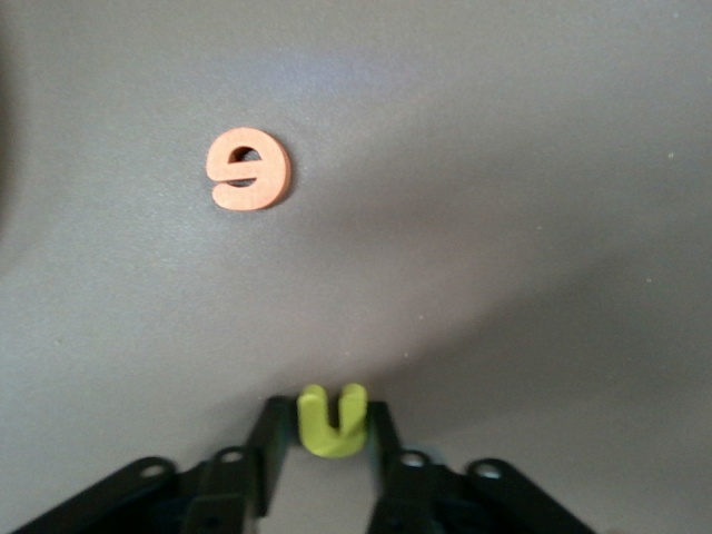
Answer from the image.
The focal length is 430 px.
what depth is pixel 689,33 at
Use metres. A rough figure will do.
0.13 metres
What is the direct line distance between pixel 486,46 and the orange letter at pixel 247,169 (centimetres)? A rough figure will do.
8 centimetres
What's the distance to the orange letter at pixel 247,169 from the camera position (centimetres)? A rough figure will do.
14 centimetres
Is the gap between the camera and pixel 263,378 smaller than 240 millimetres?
yes
